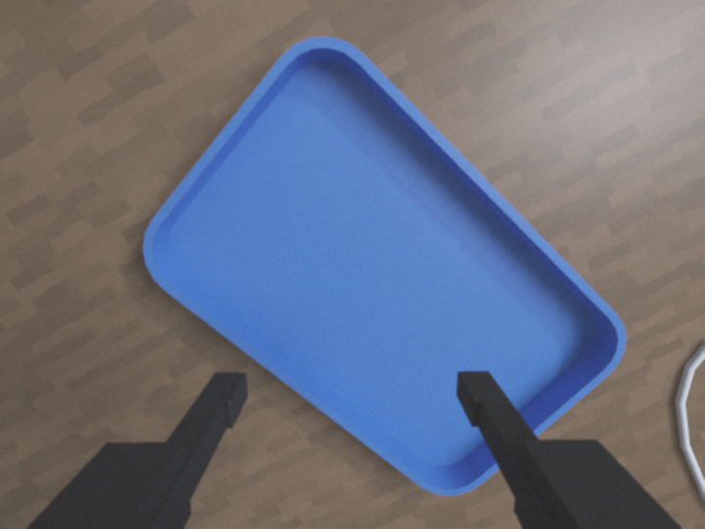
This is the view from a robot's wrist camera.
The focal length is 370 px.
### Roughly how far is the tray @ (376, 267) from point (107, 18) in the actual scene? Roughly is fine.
0.22 metres.

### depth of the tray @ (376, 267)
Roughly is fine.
0.25 metres.

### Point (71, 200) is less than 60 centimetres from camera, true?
Yes.

